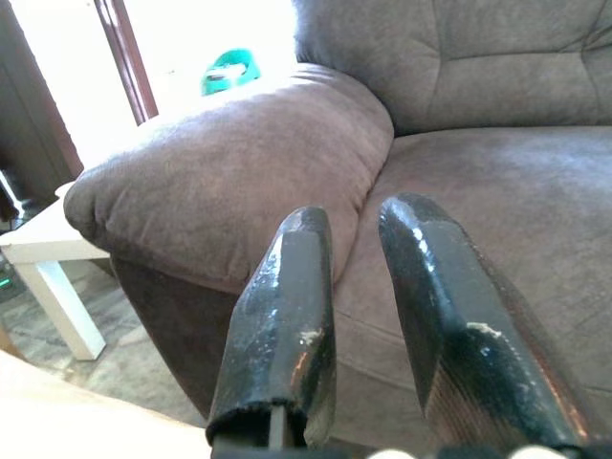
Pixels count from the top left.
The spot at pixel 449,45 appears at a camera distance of 67.5 cm.
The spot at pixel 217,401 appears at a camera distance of 5.9 cm.
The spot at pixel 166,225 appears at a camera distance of 31.5 cm.
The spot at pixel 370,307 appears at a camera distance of 36.1 cm.
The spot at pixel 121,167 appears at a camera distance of 33.4 cm.
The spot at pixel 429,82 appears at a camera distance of 69.2 cm.
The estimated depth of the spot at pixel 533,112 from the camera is 66.2 cm.
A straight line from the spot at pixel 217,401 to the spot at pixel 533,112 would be 76.0 cm long.
